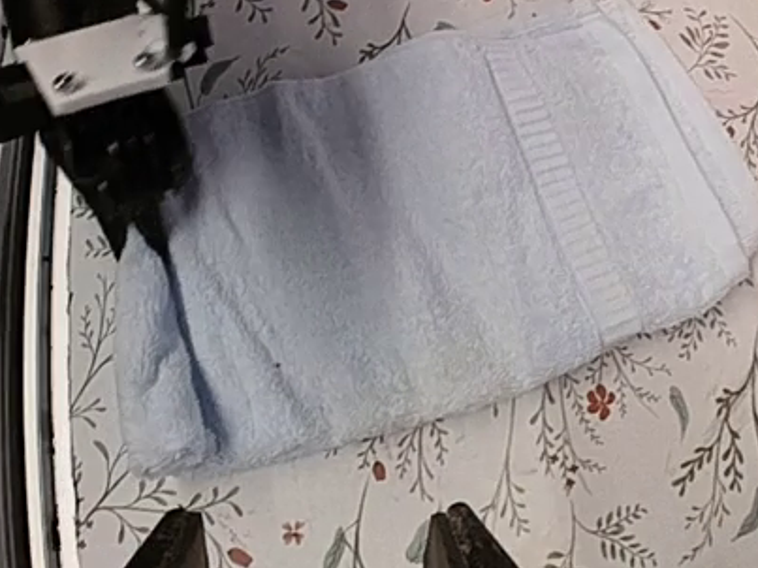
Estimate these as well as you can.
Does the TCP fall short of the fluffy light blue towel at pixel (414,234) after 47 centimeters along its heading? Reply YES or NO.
NO.
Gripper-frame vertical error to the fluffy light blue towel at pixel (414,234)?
Down 4.8 centimeters.
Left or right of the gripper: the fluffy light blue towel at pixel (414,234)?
right
